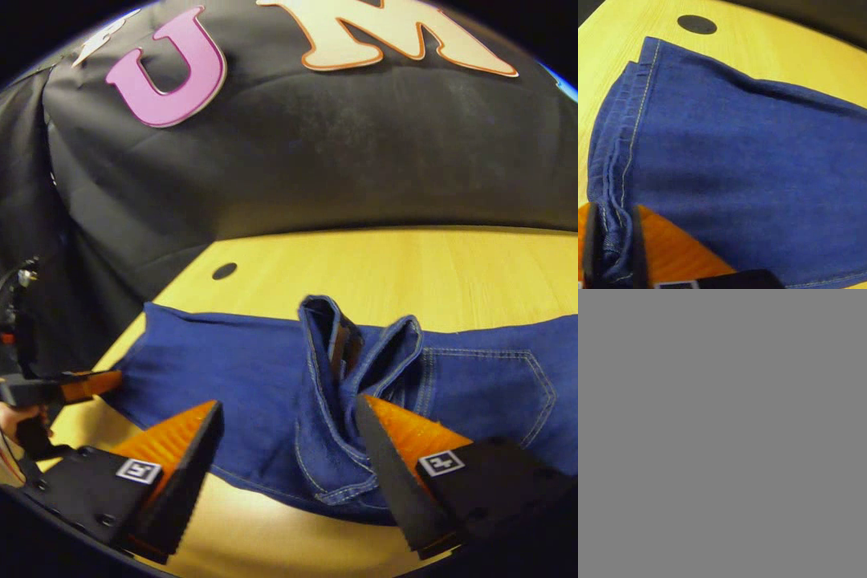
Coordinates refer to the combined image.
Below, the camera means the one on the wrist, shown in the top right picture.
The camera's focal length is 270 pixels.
As the crow flies, point (703, 218) to the cuffs at (612, 153) is 6.7 cm.
The Euclidean distance from point (722, 180) to point (680, 220) measures 3.6 cm.
The estimated depth of the cuffs at (612, 153) from the camera is 13.7 cm.
Of point (742, 108) and point (722, 180), nearest the camera position is point (722, 180).
Measured from the camera, point (680, 220) is 13.7 cm away.
Between point (613, 176) and point (823, 175), the greater distance from the camera belongs to point (823, 175).
From the lens, point (827, 199) is about 18.2 cm away.
Point (703, 218) has a depth from the camera of 14.4 cm.
